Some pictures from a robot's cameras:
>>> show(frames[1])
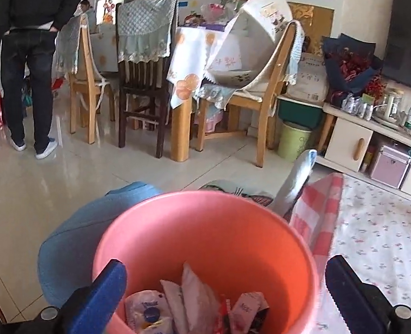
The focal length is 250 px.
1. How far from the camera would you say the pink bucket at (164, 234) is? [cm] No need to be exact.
around 30 cm
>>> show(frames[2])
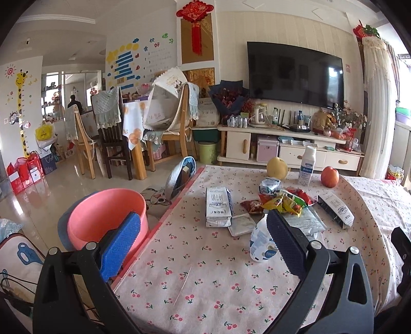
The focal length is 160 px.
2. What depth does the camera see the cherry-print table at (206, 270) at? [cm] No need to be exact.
around 23 cm
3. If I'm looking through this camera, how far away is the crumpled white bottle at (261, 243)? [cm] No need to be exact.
around 23 cm
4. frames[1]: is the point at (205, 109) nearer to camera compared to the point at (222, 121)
yes
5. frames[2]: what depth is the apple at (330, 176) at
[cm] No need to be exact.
around 43 cm
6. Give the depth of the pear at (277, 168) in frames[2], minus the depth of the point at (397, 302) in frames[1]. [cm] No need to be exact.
29 cm
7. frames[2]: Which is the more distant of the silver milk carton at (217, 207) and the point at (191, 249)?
the silver milk carton at (217, 207)
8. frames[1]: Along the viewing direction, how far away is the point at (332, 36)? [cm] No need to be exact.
around 140 cm
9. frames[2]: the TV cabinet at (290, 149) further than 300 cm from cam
no
